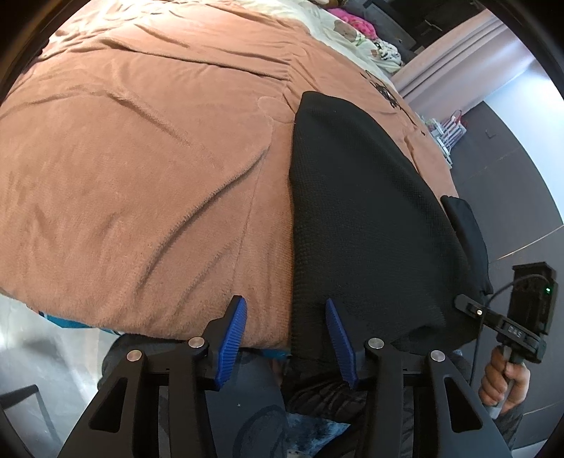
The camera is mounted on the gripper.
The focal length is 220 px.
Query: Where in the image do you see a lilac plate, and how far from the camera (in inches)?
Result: Not in the image
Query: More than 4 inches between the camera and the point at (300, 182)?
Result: Yes
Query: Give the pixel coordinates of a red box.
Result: Red box not visible
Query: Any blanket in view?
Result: Yes
